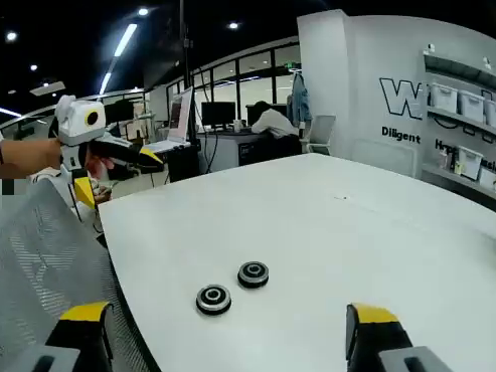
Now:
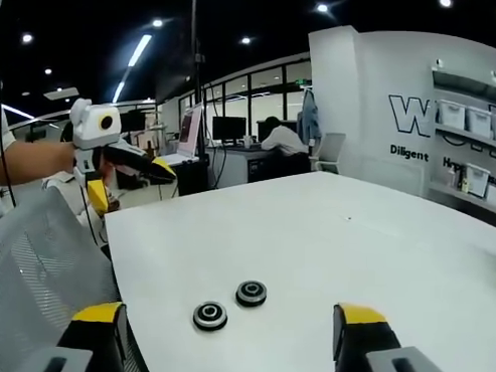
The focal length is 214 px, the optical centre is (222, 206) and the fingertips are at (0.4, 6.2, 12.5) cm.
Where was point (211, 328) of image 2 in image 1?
[215, 312]
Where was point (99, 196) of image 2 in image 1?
[85, 193]
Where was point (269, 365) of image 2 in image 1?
[277, 348]
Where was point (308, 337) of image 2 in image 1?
[314, 318]
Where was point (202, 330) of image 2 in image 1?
[207, 314]
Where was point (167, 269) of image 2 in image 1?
[166, 255]
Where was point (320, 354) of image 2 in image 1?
[327, 335]
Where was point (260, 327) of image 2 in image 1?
[265, 308]
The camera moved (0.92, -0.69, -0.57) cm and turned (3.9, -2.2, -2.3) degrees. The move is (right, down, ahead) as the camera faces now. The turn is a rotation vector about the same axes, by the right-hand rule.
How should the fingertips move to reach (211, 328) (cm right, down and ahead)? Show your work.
Match in image 1: (215, 312)
Lens distortion: too large to triangulate
Depth by eye ≈ 23.4 cm
Right of the camera ≈ -1.3 cm
Down from the camera ≈ 15.1 cm
From the fingertips = (right, down, depth) - fingertips = (-1.3, 15.1, 23.4) - (0.4, 6.2, 12.5) = (-1.7, 8.9, 10.9) cm
Would closing now pinch that exact spot? no
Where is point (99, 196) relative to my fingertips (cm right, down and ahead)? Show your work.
Match in image 1: (85, 193)
Lens distortion: too large to triangulate
Depth by eye ≈ 28.5 cm
Right of the camera ≈ -18.6 cm
Down from the camera ≈ -1.6 cm
From the fingertips = (right, down, depth) - fingertips = (-18.6, -1.6, 28.5) - (0.4, 6.2, 12.5) = (-19.0, -7.8, 16.0) cm
Would closing now pinch that exact spot? no
